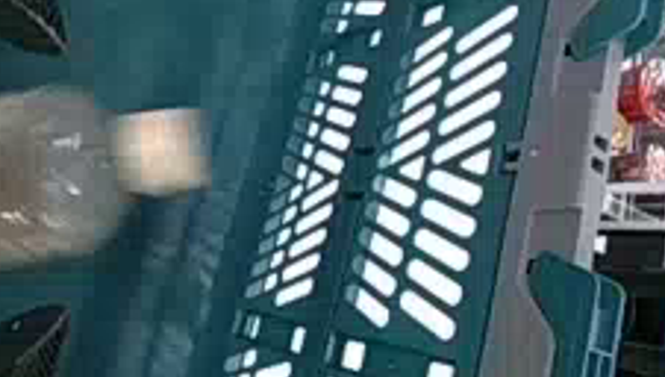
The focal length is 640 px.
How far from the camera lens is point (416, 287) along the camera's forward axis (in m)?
0.266

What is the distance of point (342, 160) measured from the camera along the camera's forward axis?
344 millimetres

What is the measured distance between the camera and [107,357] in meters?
0.353

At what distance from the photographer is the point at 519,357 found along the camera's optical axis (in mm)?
212

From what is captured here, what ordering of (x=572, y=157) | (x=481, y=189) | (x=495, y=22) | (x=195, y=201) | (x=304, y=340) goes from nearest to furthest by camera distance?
(x=572, y=157), (x=481, y=189), (x=495, y=22), (x=304, y=340), (x=195, y=201)

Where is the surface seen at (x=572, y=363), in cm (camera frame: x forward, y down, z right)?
(19.8, 5.3, 7.2)

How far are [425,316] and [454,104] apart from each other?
0.310 ft

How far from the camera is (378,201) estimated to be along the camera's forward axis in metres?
0.307

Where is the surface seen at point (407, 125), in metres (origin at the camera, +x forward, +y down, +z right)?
(0.309, -0.031, 0.036)

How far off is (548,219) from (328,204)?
142 millimetres

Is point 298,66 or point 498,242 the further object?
point 298,66

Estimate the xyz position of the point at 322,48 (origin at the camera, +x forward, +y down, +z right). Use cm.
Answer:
(41.6, -9.1, -0.7)

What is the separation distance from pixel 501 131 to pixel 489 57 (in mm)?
39

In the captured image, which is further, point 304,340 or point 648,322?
point 648,322

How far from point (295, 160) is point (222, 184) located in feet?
0.158

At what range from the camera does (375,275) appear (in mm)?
290

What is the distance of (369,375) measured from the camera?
278 mm

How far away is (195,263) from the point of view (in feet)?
1.252

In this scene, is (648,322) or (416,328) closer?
(416,328)

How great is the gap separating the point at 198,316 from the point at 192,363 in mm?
28

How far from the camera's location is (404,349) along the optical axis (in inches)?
10.28

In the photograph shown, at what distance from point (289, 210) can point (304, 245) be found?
36mm

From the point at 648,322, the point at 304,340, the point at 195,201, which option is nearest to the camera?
the point at 304,340
